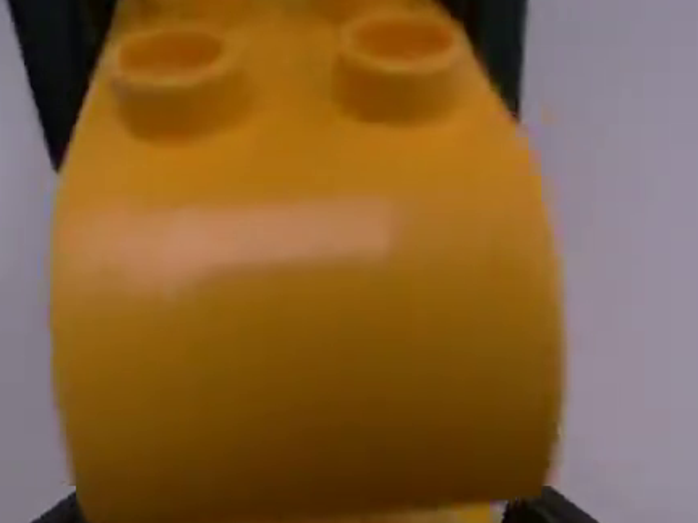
direct distance the spot at <590, 310>–the rounded block at <309, 328>:
104 mm
more distant of the spot at <619, 133> / the spot at <346, 333>:
the spot at <619, 133>
spatial distance the spot at <120, 10> to the spot at <645, 76>:
173 mm
nearer the camera, the spot at <42, 280> or the rounded block at <309, 328>:
the rounded block at <309, 328>
